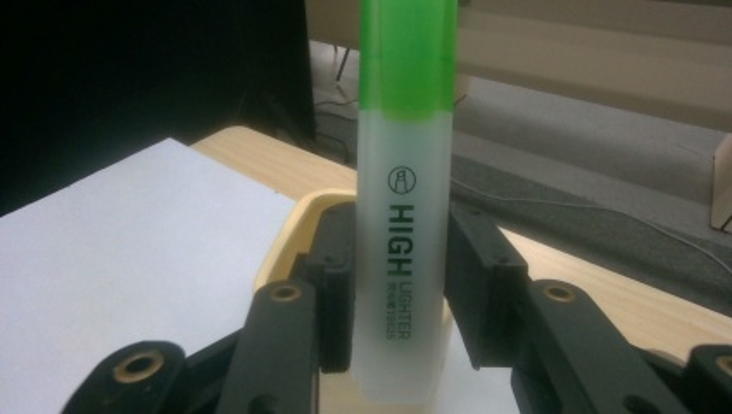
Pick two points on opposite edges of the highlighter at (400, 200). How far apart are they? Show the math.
Real size ≈ 2.2 cm
Opposite edges: (358, 200), (447, 202)
Apparent size = √((447 − 358)² + (202 − 200)²) = 89 px
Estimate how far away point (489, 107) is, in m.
2.028
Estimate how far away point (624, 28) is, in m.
1.173
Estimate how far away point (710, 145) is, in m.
1.739
